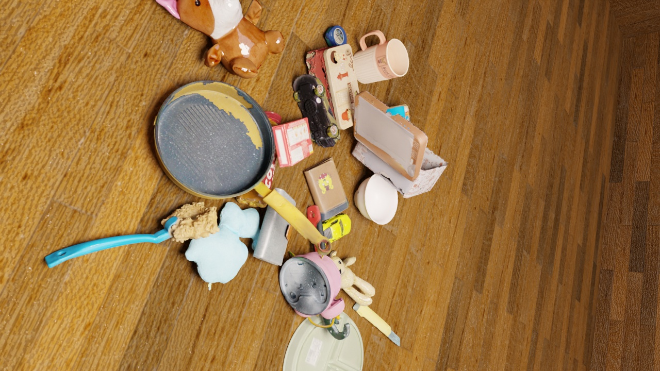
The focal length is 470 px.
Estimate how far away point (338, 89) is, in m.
0.969
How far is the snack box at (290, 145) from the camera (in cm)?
90.0
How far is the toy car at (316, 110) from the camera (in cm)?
96.6
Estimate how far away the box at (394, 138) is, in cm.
101.1
